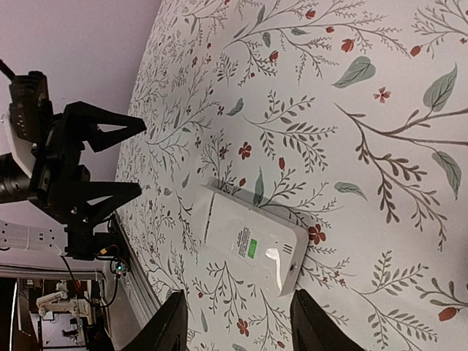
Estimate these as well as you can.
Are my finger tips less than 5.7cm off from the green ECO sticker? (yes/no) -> No.
